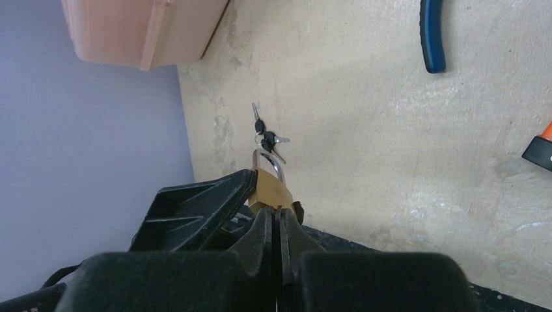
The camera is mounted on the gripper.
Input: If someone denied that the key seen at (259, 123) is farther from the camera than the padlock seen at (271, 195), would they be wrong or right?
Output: Wrong
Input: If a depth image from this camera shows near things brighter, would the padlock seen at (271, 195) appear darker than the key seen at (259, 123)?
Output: No
